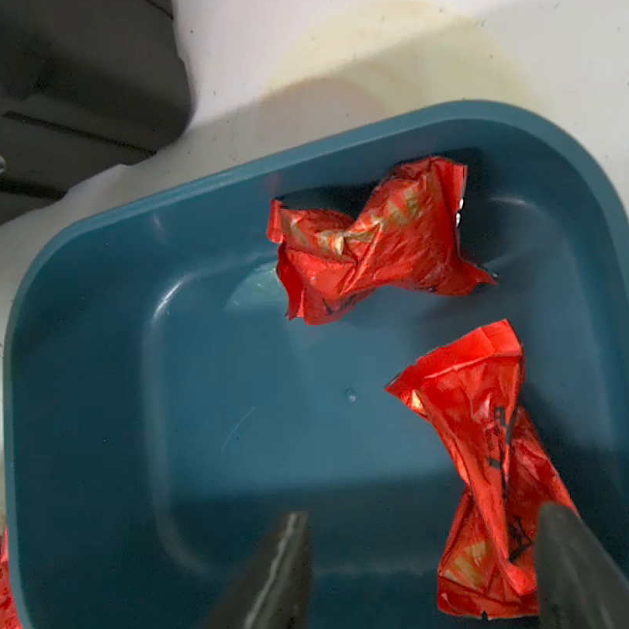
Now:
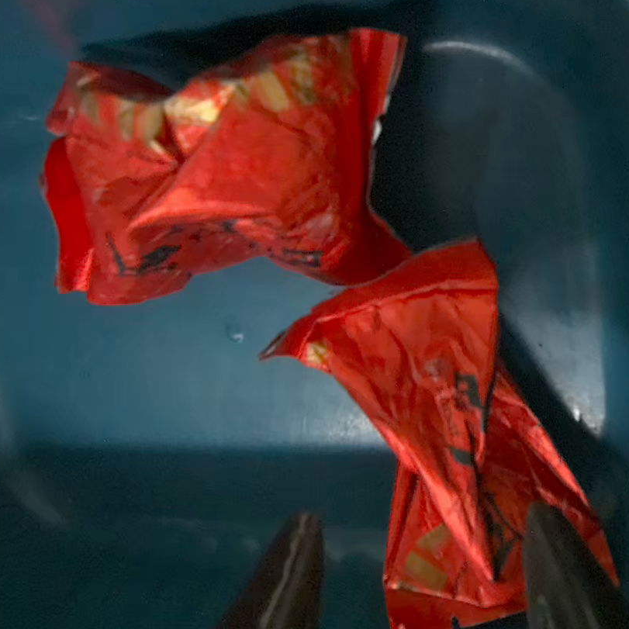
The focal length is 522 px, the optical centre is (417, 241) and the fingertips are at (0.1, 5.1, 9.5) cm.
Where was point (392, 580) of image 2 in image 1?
[444, 573]
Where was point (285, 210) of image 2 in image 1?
[414, 272]
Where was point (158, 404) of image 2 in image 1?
[290, 456]
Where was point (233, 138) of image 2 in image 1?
[383, 244]
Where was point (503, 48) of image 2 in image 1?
[532, 202]
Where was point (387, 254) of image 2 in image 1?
[474, 278]
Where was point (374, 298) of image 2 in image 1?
[449, 362]
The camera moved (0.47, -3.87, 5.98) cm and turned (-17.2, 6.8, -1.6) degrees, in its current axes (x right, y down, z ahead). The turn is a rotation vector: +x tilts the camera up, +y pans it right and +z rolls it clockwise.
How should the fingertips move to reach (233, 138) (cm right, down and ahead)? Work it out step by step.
Match in image 1: (383, 244)
Lens distortion: small
Without the rotation = (383, 244) rotated by (17.2, -6.8, 1.6) degrees = (319, 79)
Shift in x = 319 - 233 = 86 px
Pixels from centre = 319 - 417 = -98 px
Depth = (focal length * move right - pixels from centre * move ahead) / shift = (522 * 0.47 - (-98) * 5.98) / 86 = (245.34 - (-586.04)) / 86 = 831.38 / 86 = 9.7 cm
Right of the camera = (x - centre x) * depth / focal length = (233 - 417) * 9.7 / 522 = -3.4 cm
Down from the camera = (y - centre y) * depth / focal length = (138 - 241) * 9.7 / 522 = -1.9 cm
Offset = (right, down, depth) - fingertips = (-3.4, -1.9, 9.7) - (0.1, 5.1, 9.5) = (-3.5, -7.0, 0.2) cm
Between the fingers? no
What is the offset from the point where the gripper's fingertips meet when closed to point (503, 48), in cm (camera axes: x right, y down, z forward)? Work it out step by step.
Match in image 1: (532, 202)
Lens distortion: small, but non-square pixels can throw off triangulation
Estimated depth ~ 13.1 cm
Right of the camera ~ 2.2 cm
Down from the camera ~ -4.5 cm
Offset = (right, down, depth) - fingertips = (2.2, -4.5, 13.1) - (0.1, 5.1, 9.5) = (2.1, -9.6, 3.6) cm
Between the fingers? no
